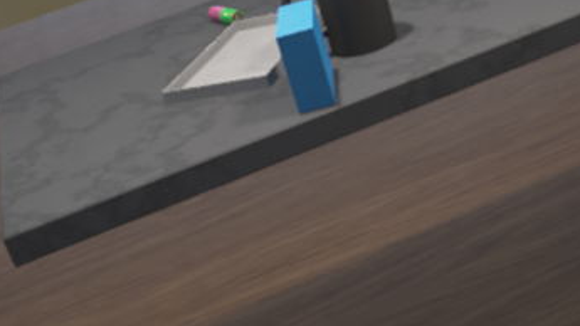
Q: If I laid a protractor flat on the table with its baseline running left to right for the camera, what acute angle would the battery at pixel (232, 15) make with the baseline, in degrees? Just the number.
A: 59
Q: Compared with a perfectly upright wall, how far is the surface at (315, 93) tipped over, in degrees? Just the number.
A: 0
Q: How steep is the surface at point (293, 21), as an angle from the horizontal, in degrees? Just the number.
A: 0
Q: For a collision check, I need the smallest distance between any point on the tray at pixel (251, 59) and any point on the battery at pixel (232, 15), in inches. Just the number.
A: 1
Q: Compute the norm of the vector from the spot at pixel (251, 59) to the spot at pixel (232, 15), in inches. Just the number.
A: 6
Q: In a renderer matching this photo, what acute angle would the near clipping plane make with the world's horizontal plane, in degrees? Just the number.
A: 67
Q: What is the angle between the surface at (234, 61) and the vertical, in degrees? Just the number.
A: 90
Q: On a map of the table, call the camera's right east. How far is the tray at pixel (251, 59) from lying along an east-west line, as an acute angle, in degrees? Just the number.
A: 72
